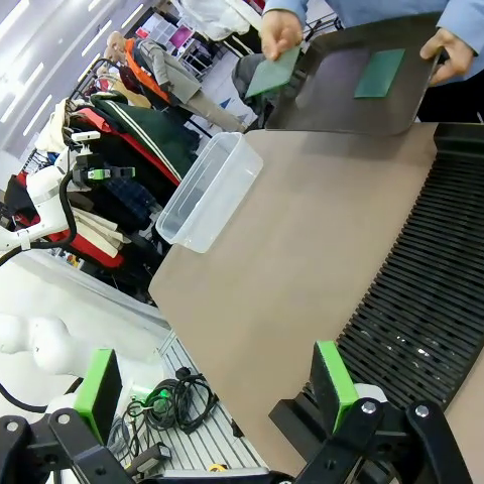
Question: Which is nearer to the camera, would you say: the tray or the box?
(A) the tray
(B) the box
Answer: A

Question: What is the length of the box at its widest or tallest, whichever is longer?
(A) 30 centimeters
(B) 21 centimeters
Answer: A

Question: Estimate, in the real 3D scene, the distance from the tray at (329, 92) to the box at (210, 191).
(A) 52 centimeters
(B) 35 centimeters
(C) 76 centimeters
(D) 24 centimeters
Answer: B

